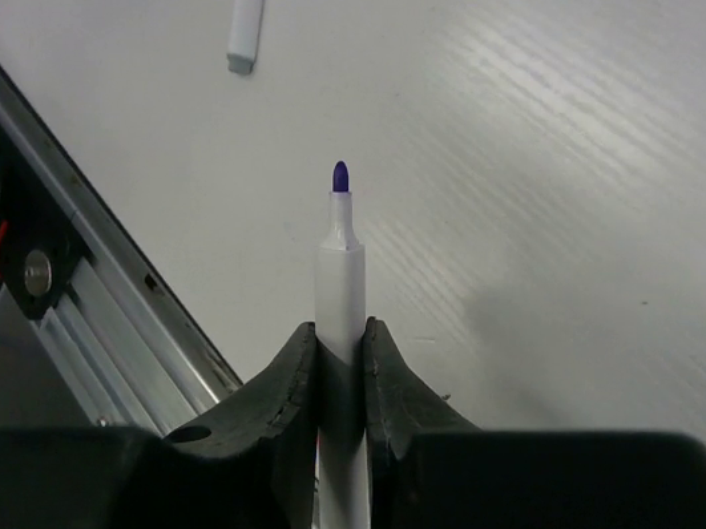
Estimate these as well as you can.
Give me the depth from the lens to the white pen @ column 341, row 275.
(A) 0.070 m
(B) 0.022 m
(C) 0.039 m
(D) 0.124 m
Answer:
(D)
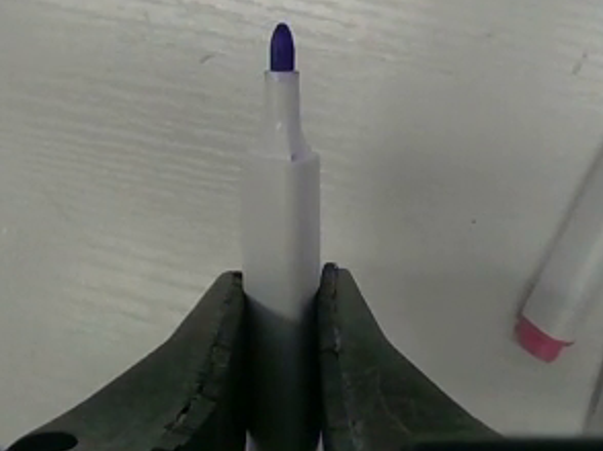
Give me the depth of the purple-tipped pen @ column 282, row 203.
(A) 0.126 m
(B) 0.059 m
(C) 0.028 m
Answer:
(A)
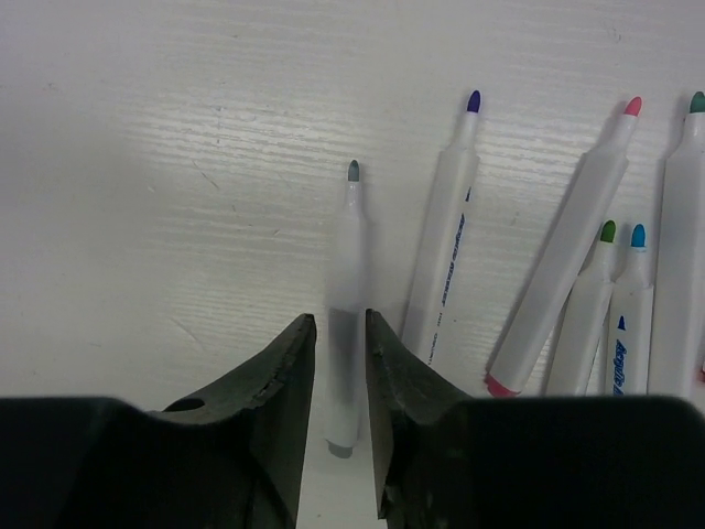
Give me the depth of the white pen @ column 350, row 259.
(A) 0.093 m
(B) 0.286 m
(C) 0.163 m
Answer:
(C)
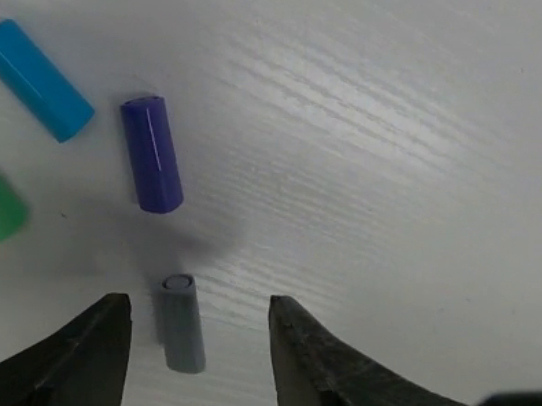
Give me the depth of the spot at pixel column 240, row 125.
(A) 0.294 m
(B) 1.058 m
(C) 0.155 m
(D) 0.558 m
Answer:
(C)
